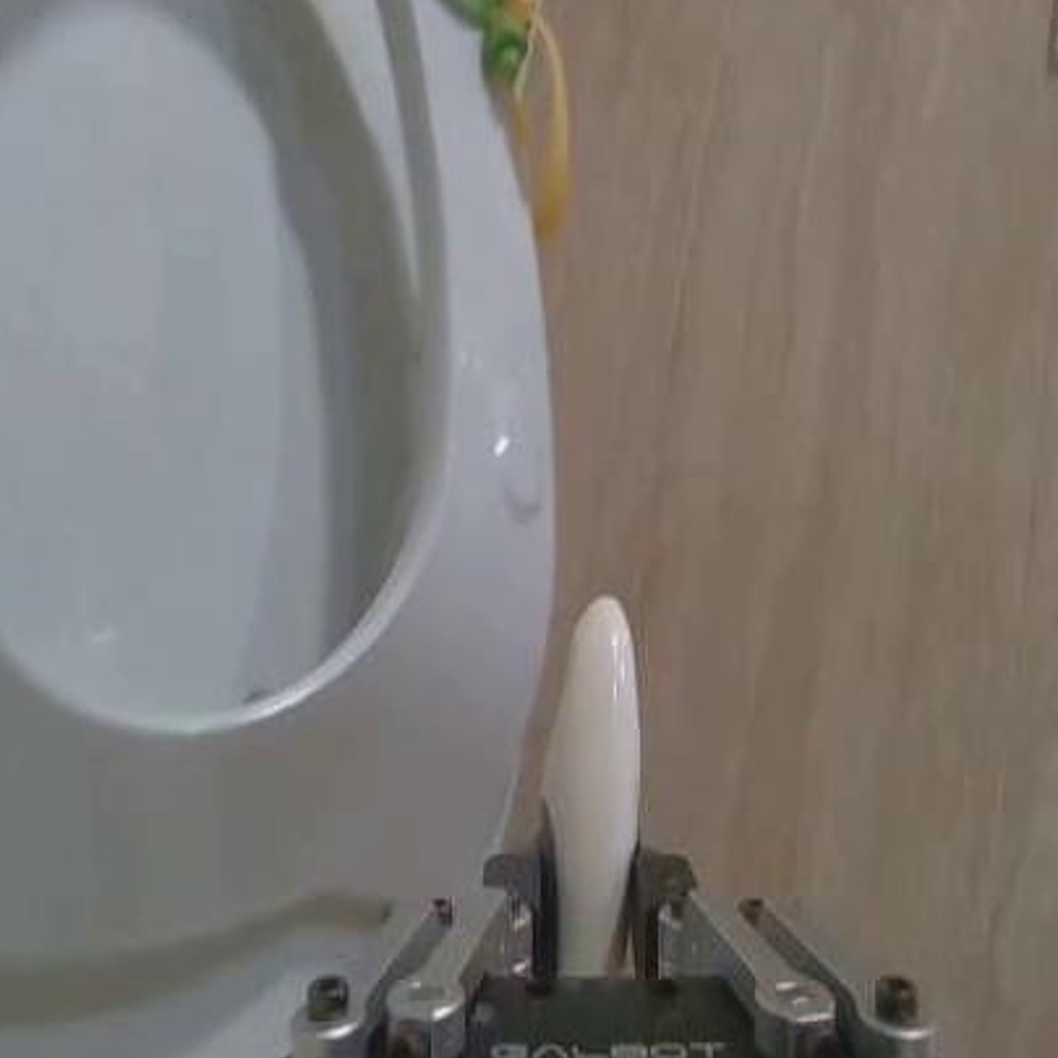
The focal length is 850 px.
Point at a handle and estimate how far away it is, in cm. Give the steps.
Location: (591, 735)
Endpoints: (544, 786), (641, 786)
Apparent size = 641 - 544 = 97 px
Real size ≈ 2.2 cm
Depth = focal length × real size / apparent size = 850 × 2.2 / 97 = 19.3 cm
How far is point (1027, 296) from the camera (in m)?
0.63
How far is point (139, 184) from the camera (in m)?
0.35
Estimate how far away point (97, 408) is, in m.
0.33
